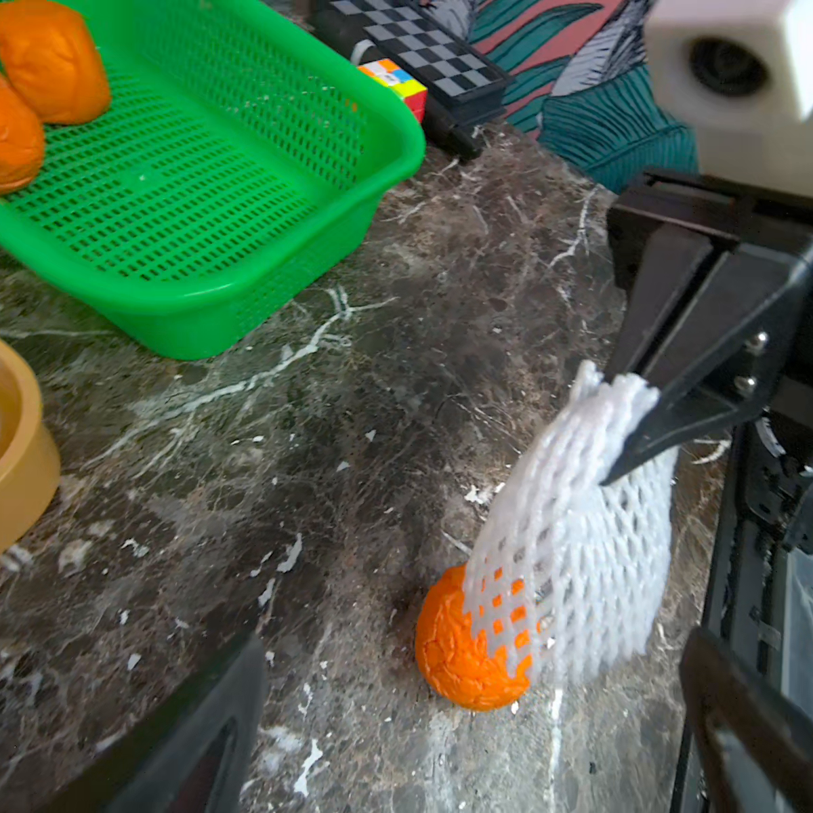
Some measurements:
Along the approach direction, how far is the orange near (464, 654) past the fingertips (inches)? Approx. 2.8 inches.
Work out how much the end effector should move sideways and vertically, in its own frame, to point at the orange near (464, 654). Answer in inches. 0.1 inches to the left; 4.0 inches down.
